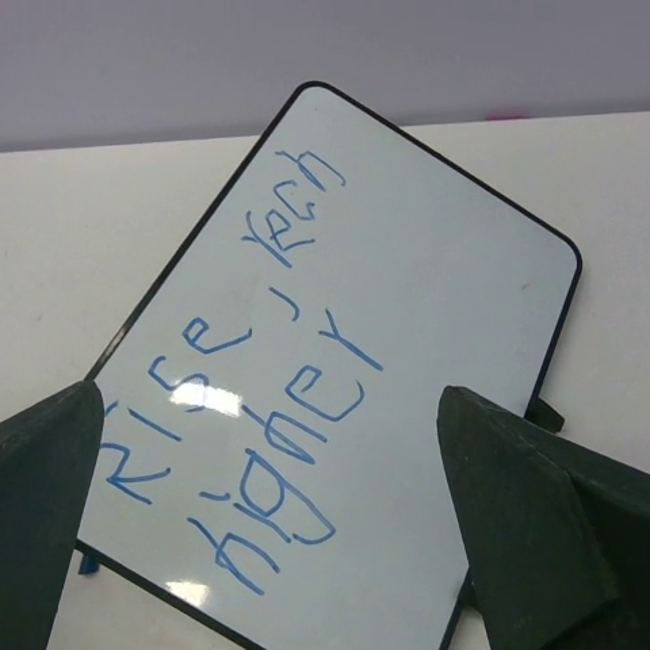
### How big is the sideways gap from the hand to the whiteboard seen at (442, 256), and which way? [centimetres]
right 13.8 centimetres

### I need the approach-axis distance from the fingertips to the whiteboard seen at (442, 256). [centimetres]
27.4 centimetres

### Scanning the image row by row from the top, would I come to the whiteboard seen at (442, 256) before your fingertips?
yes

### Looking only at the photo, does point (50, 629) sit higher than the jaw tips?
no

